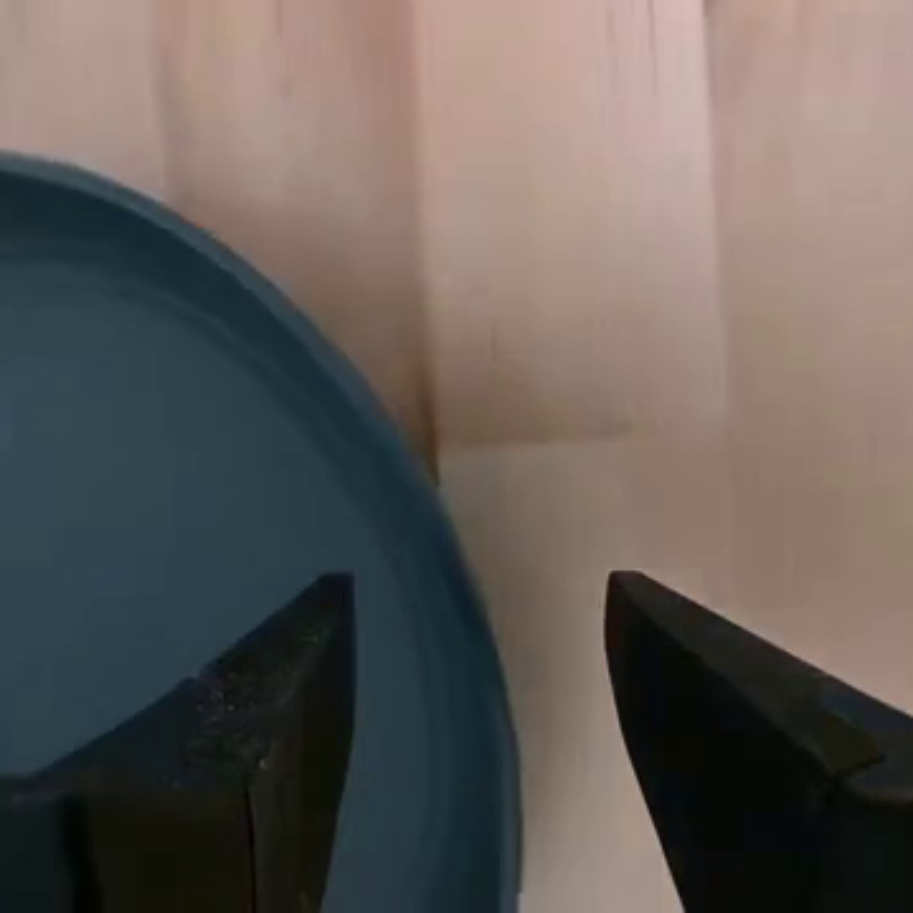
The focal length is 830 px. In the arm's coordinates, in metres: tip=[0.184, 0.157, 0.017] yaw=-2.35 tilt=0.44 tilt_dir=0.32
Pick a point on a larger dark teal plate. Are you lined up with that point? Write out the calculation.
Larger dark teal plate: pixel (31, 452)
Going straight down, the gripper lands at: (544, 551)
Gap right in the picture: about -0.100 m
Gap up in the picture: about 0.011 m
Picture right, in the arm's axes = (cos(yaw), sin(yaw)) = (cos(-2.35), sin(-2.35)) = (-0.703, -0.711)
Picture up, in the arm's axes = (-sin(yaw), cos(yaw)) = (0.711, -0.703)
Move = gap right * picture right + gap up * picture up = -0.100 * (-0.703, -0.711) + 0.011 * (0.711, -0.703) = (0.078, 0.063) m
Goal = tip + move = (0.184, 0.157) + (0.078, 0.063) = (0.262, 0.220) m
Length of the move = sqrt(0.078^2 + 0.063^2) = 0.100 m
Lined up (within 0.02 m)? 0.100 >= 0.02, so no
